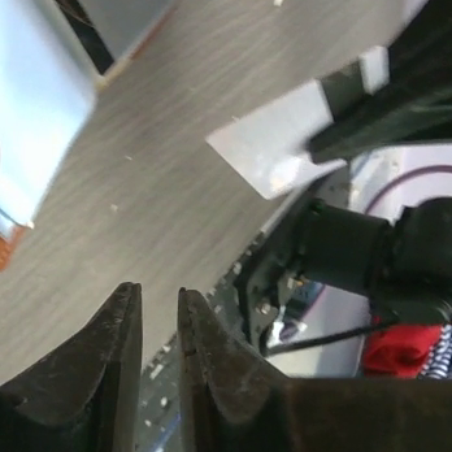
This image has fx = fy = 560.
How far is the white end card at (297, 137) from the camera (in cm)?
18.3
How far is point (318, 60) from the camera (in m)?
0.418
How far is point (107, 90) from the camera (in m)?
0.234
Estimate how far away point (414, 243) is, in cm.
38.3
